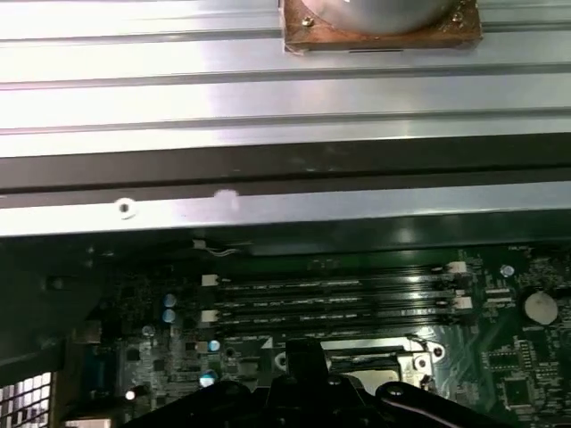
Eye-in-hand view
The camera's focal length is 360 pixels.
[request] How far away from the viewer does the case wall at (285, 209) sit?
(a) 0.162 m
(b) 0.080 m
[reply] (b)
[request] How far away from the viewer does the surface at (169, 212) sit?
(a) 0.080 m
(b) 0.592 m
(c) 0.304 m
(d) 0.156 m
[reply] (a)
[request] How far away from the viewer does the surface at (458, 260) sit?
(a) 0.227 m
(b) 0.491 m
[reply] (a)
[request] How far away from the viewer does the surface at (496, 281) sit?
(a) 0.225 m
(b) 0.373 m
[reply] (a)
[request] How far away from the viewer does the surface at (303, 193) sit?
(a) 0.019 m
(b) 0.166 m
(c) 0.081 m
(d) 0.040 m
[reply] (c)
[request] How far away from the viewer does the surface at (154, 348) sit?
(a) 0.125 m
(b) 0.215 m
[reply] (b)
